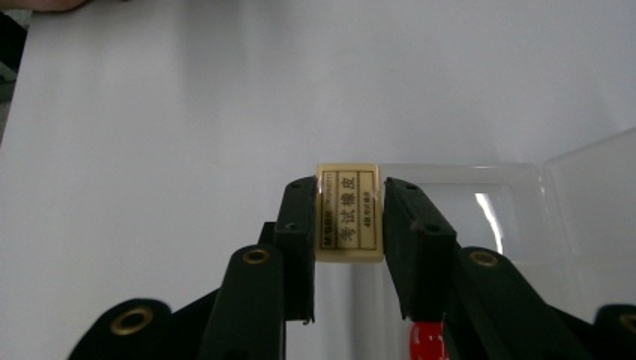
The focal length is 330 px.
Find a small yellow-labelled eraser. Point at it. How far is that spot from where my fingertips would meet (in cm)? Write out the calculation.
Where the fingertips would meet: at (343, 199), depth ≈ 11.2 cm
Small yellow-labelled eraser: at (347, 197), depth ≈ 9.5 cm
Forward = object depth − fingertip depth = 9.5 − 11.2 = -1.7 cm
Right of the fingertips ≈ 0.0 cm
Down from the fingertips ≈ -0.2 cm
Total distance = √(forward² + right² + down²) = √((-1.7)² + 0.0² + (-0.2)²) = 1.7 cm
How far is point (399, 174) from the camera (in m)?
0.17
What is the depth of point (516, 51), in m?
0.19
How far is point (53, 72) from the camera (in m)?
0.20
